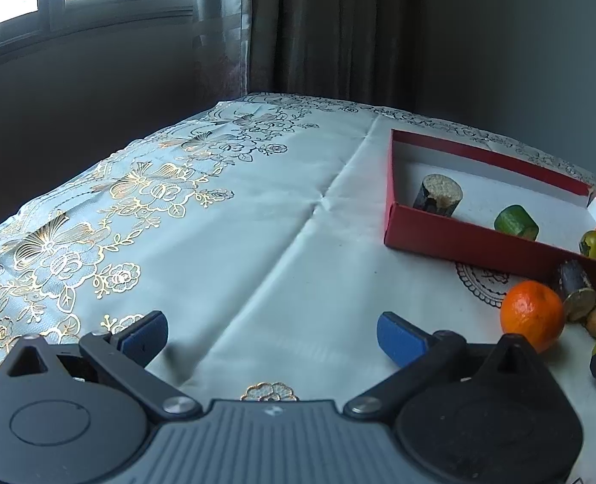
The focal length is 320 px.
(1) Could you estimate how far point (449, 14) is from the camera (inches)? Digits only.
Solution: 35.3
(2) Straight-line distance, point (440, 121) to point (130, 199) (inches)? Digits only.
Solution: 21.7
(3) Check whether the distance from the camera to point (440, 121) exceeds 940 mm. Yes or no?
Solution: no
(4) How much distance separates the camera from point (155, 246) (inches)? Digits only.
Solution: 8.3
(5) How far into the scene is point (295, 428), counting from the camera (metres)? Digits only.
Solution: 0.056
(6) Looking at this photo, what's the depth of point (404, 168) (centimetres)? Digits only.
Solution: 32.9
